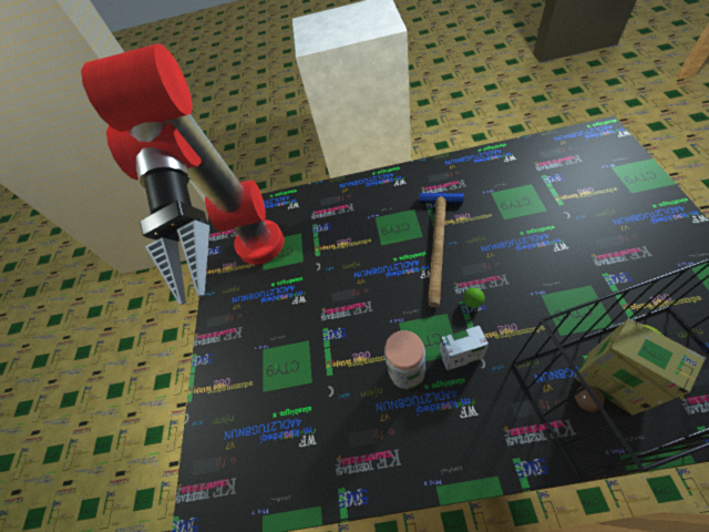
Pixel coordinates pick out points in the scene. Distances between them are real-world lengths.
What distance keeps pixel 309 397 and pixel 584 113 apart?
2.438 meters

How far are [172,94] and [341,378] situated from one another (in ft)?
1.882

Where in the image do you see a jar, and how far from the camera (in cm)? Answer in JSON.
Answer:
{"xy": [406, 359], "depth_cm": 60.4}

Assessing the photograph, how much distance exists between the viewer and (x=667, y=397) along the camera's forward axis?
1.741ft

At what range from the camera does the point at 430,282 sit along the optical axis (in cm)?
80.6

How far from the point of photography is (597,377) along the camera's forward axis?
0.617m

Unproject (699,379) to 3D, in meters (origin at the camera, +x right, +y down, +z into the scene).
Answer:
(0.611, 0.201, 0.639)

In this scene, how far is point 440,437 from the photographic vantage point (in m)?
0.655

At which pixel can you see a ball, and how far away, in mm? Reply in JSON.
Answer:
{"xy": [586, 400], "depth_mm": 616}

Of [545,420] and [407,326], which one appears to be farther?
[407,326]

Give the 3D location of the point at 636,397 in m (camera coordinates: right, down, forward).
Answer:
(0.454, 0.212, 0.582)

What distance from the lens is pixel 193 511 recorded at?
25.73 inches

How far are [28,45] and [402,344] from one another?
1.452m

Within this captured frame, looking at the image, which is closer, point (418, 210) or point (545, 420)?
point (545, 420)

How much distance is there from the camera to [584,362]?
0.668 metres

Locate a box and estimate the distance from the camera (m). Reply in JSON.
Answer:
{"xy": [640, 368], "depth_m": 0.526}

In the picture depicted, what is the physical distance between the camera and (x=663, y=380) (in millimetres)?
512

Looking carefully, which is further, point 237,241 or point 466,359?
point 237,241

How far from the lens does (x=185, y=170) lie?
584mm

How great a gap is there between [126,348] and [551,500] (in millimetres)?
1966
